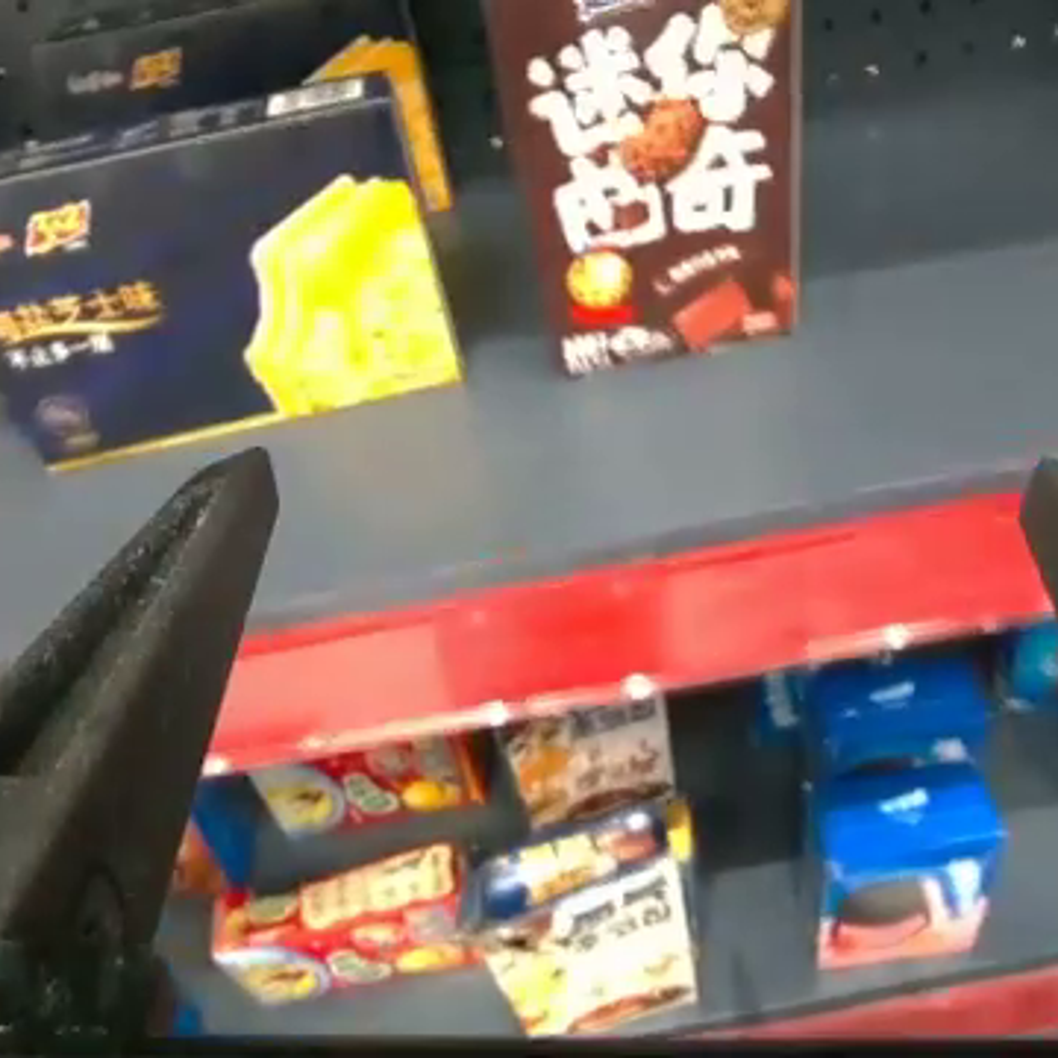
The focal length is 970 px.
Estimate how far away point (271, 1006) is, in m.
0.601
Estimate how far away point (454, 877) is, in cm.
55.2
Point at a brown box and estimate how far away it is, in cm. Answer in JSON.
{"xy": [648, 83], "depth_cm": 27.8}
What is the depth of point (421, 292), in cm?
32.8
